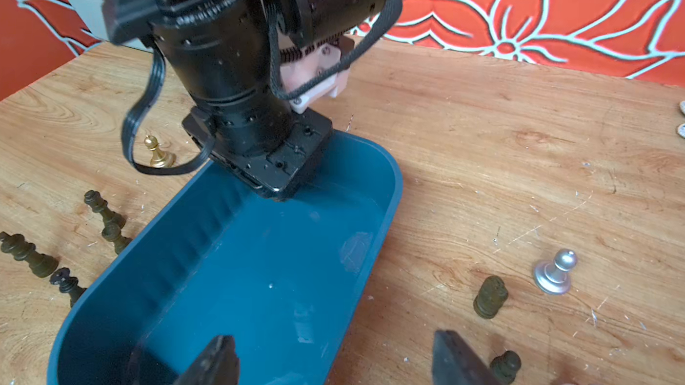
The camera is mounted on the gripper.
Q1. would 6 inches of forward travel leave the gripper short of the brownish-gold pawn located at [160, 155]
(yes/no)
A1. Yes.

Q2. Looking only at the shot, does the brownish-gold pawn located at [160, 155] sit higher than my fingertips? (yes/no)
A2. Yes.

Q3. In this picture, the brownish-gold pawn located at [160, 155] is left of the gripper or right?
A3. Left.

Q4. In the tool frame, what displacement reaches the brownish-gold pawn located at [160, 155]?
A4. 8.4 inches left; 3.2 inches down; 11.7 inches forward.

